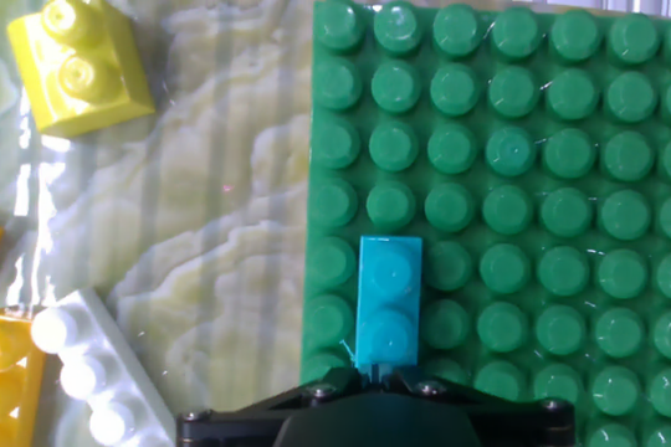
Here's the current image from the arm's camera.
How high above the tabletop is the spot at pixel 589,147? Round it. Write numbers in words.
six centimetres
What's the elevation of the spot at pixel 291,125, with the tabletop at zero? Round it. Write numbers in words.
zero centimetres
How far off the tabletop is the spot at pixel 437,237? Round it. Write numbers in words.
six centimetres
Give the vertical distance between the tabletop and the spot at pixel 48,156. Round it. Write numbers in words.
zero centimetres
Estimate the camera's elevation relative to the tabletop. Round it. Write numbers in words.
thirty-six centimetres
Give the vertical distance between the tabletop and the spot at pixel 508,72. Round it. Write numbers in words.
six centimetres
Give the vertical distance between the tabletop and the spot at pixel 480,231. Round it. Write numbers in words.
six centimetres
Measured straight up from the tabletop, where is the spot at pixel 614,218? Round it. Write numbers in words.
six centimetres
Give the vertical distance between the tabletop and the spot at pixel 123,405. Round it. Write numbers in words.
three centimetres
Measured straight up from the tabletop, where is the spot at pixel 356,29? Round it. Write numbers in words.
six centimetres
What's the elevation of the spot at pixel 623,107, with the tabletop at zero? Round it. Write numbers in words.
six centimetres
